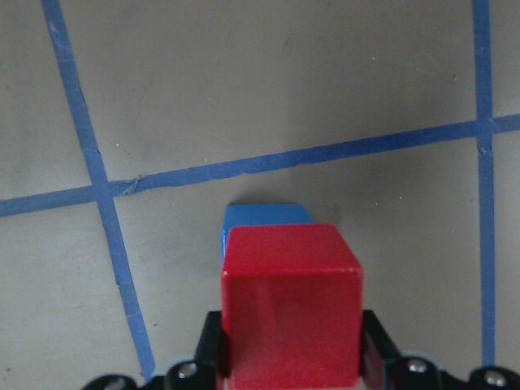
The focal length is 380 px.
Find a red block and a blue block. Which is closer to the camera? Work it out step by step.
Red block: pixel (293, 276), depth ~ 13.4 cm
Blue block: pixel (271, 213), depth ~ 21.7 cm
Comparison: 13.4 < 21.7
Closer: red block
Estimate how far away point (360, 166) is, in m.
0.23
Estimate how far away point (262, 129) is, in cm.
22.4
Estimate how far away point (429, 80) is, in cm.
22.1
